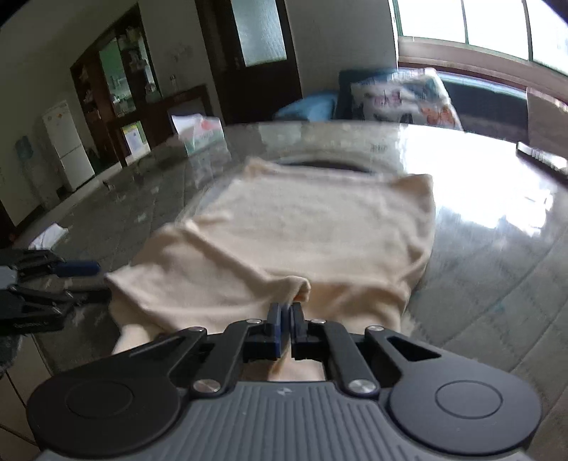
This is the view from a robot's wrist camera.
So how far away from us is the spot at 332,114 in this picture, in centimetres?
150.5 centimetres
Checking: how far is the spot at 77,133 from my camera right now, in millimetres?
3102 millimetres
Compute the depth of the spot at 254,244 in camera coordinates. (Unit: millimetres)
277 millimetres
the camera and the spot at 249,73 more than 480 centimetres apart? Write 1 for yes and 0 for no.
0
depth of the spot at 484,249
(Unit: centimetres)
21.1 centimetres
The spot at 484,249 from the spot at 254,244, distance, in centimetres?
24.2 centimetres
